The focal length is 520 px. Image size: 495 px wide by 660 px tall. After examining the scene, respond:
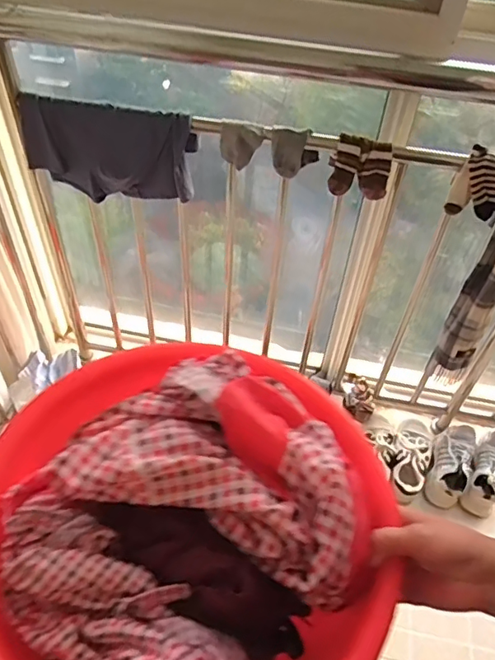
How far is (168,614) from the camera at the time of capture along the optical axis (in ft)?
1.269

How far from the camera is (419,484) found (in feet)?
4.725

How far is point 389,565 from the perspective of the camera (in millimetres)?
416

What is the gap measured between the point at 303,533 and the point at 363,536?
60 millimetres

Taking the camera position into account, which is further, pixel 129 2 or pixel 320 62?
pixel 129 2

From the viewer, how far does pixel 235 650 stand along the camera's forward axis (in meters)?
0.383

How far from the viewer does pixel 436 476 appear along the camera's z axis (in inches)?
57.25

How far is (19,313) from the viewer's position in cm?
137.7

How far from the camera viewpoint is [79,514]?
0.421 meters

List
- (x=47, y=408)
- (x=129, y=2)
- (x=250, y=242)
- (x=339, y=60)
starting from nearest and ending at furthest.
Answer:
(x=47, y=408), (x=339, y=60), (x=129, y=2), (x=250, y=242)

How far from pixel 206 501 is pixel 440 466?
4.064ft

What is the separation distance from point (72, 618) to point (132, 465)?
0.373 feet

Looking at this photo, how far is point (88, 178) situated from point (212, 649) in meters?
1.029

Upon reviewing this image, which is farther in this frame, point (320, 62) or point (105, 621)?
point (320, 62)

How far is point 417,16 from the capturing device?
35.17 inches

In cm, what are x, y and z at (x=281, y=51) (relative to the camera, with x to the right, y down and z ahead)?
(6.1, -49.9, 93.2)

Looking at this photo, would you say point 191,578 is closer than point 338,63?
Yes

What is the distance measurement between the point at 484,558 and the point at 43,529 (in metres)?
0.345

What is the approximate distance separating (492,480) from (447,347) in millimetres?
452

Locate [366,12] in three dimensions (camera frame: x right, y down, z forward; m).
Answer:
(0.213, -0.565, 0.924)

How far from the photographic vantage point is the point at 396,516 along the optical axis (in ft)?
1.445

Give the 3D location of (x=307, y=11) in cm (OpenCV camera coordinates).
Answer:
(11.1, -58.9, 95.9)

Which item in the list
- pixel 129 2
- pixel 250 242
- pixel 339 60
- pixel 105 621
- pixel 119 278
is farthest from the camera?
pixel 250 242
